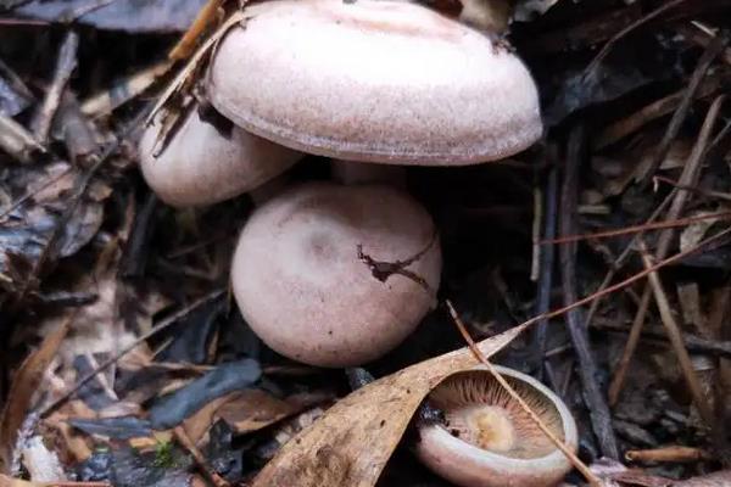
Compute the depth of the smooth mushroom cap @ 331,275 in camera coordinates. Measure in inches. Leave out the unit. 9.2
Compute the depth of the twig @ 572,296 in camera coordinates. Measure in inches. Leave out the unit. 10.0
Compute the depth of the fallen leaf @ 255,410 in camera coordinates. Measure in inches. Leave out the unit. 9.7
Compute the depth of the mushroom stem @ 367,173 in camera coordinates. Measure in inches. Leave out the unit. 9.7
Quick question, how long is the twig @ 572,296? Measure in inches. Leave out the unit. 2.7
will need to grip the smooth mushroom cap @ 331,275, how wide is it
Measure in inches. Leave out the unit. 1.6
